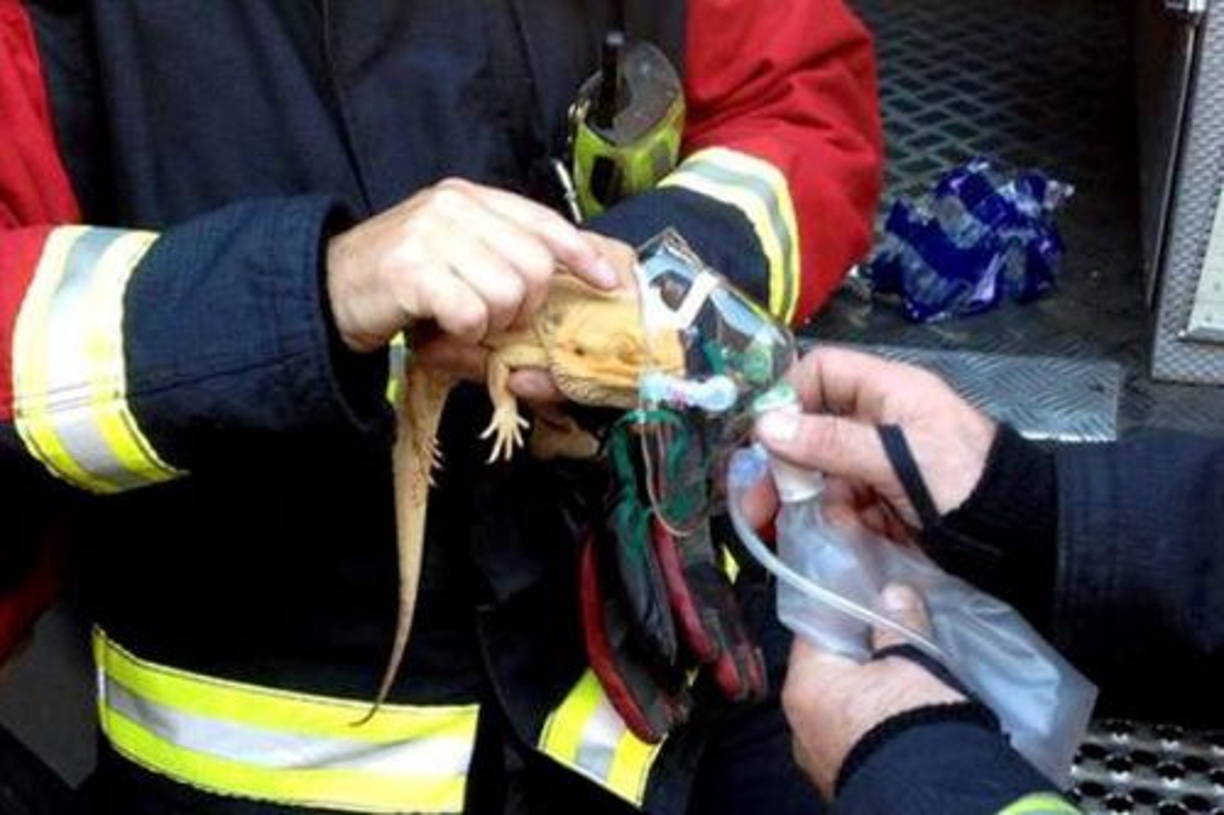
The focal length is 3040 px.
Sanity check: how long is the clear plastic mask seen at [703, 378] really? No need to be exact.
16 cm.
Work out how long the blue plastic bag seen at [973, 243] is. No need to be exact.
17 cm.
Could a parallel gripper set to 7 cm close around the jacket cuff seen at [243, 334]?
No.
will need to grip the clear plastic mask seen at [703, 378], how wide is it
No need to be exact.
8 cm.
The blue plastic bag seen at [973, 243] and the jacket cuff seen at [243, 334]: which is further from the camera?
The blue plastic bag.
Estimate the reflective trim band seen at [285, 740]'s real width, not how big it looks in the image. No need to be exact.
7 cm.
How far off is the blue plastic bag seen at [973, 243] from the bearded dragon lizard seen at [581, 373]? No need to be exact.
74 cm.
